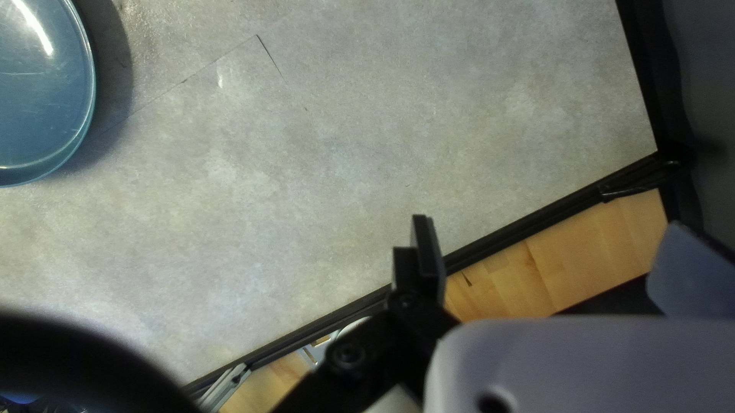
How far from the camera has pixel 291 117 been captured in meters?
0.40

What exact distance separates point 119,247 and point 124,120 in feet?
0.48

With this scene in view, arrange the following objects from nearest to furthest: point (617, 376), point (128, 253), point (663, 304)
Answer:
point (617, 376) → point (663, 304) → point (128, 253)

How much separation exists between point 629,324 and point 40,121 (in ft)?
1.61

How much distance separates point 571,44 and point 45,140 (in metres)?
0.52

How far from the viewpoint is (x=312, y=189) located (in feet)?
1.41

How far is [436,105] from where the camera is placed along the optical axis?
40.2 centimetres

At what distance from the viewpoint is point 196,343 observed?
1.649ft

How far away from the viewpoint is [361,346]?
0.10 metres

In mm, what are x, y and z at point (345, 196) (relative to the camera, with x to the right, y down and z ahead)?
(-18, -6, 435)

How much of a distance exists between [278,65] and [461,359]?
36.1 centimetres

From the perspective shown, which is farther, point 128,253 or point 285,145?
point 128,253

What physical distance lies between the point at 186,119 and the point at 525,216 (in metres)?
0.37

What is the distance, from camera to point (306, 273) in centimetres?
46.9

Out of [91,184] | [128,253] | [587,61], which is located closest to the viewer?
[587,61]

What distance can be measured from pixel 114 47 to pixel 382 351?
40.1cm

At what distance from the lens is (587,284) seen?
49.7cm

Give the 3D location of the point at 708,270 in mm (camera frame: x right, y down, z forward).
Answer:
(104, 21, 122)

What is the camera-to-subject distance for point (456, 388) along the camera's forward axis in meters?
0.07

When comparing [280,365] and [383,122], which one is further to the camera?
[280,365]

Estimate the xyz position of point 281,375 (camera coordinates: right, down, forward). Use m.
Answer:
(-0.105, 0.225, 0.525)

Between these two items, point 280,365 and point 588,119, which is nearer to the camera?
point 588,119

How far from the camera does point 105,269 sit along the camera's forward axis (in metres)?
0.46
